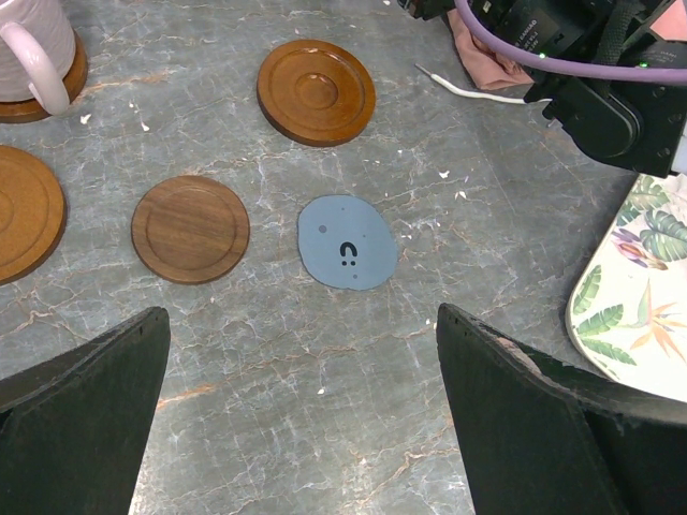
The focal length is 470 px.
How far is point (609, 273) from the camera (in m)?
0.426
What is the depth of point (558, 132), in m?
0.474
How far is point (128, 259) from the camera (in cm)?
34.8
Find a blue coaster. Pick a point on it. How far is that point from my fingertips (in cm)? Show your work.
Where the fingertips would meet: at (300, 317), depth ≈ 14.9 cm
Blue coaster: at (348, 247), depth ≈ 38.5 cm
Ahead = object depth - fingertip depth = 38.5 - 14.9 = 23.6 cm
Right of the fingertips ≈ 3.6 cm
Down from the fingertips ≈ -2.8 cm
Straight-line distance = √(ahead² + right² + down²) = √(23.6² + 3.6² + (-2.8)²) = 24.0 cm
